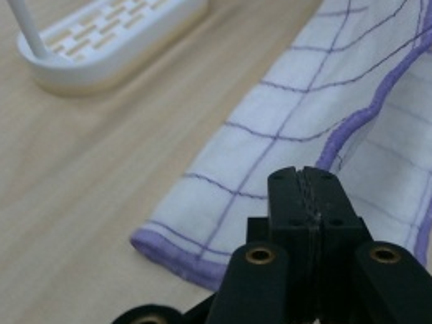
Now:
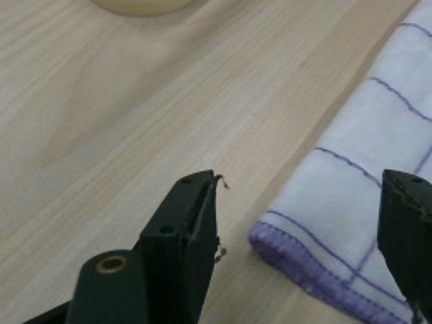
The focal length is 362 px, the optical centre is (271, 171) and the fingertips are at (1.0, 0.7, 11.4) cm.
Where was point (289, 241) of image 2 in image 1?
[158, 237]
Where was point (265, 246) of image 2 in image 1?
[141, 243]
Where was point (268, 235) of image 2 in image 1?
[142, 235]
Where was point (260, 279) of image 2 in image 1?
[140, 269]
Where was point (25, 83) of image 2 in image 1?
out of view
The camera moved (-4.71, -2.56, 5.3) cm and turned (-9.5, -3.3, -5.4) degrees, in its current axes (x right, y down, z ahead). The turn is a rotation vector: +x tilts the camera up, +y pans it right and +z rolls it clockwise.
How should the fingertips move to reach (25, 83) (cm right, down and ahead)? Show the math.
Match in image 1: out of view, so can't triangulate
Depth ~ 15.4 cm
Right of the camera = (x - centre x) * depth / focal length = (25 - 271) * 15.4 / 362 = -10.5 cm
Down from the camera = (y - centre y) * depth / focal length = (83 - 171) * 15.4 / 362 = -3.7 cm
From the fingertips = (right, down, depth) - fingertips = (-10.5, -3.7, 15.4) - (1.0, 0.7, 11.4) = (-11.5, -4.4, 4.0) cm
Between the fingers? no
